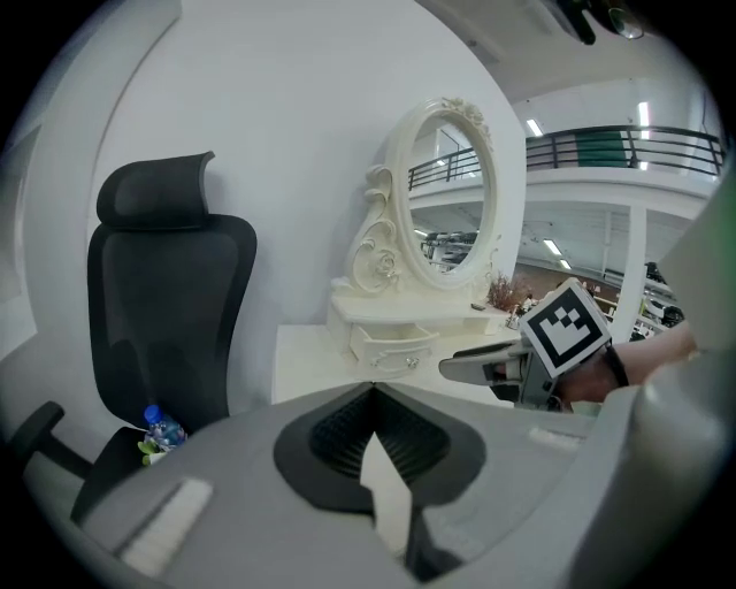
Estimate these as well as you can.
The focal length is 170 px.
Input: Length of the straight line joining the drawer located at (391, 344) and the surface at (340, 228)?
Output: 33.2 centimeters
Input: How far back from the lens is the surface at (311, 287)?
Output: 45.6 centimeters
Input: Depth estimate for the surface at (283, 169), please.
Output: 35.0 centimeters
Input: Give me the depth of the drawer located at (391, 344).
Output: 27.8 centimeters
Input: The surface at (334, 408) nearer to the lens than the surface at (340, 228)? Yes or no?
Output: yes
Input: How far from the camera would you say the surface at (447, 419) is?
Output: 6.1 centimeters
Input: Any idea how far the surface at (283, 169) is from the surface at (398, 221)?
Output: 31.9 centimeters
Input: Please report the distance between the lens and the surface at (510, 351).
Output: 15.2 centimeters
